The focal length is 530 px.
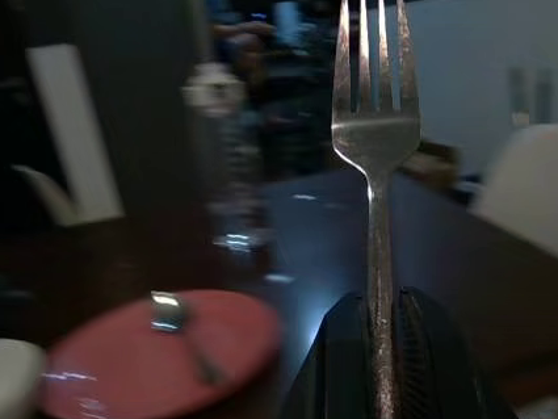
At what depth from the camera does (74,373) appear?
1.545 feet

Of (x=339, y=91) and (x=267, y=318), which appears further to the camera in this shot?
(x=267, y=318)

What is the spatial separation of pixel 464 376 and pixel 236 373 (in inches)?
14.14

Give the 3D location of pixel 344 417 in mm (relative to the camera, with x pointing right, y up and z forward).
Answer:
(9, -28, 70)

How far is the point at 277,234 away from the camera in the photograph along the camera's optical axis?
76.3 cm

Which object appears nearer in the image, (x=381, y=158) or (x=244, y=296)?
(x=381, y=158)

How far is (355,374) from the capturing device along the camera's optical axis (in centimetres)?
7.6

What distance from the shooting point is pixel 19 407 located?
403 mm

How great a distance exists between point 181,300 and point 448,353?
49.2 centimetres

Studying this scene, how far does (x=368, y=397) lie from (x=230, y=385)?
350mm

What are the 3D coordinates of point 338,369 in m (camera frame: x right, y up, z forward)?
(0.009, -0.024, 0.078)

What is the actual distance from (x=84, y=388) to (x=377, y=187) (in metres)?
0.406

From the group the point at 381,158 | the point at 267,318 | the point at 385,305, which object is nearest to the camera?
the point at 385,305

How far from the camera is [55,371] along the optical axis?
1.545ft

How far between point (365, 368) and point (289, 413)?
13 millimetres

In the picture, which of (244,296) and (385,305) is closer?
(385,305)

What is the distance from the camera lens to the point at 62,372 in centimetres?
47.2

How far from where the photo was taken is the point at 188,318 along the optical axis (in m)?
0.530

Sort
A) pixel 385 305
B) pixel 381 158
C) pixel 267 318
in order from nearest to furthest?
pixel 385 305 < pixel 381 158 < pixel 267 318

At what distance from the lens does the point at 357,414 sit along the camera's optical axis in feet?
0.230

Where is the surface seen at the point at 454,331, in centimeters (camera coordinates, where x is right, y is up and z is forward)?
(2.9, -2.0, 8.5)

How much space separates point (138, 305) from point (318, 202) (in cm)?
37.6

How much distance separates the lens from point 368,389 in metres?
0.076
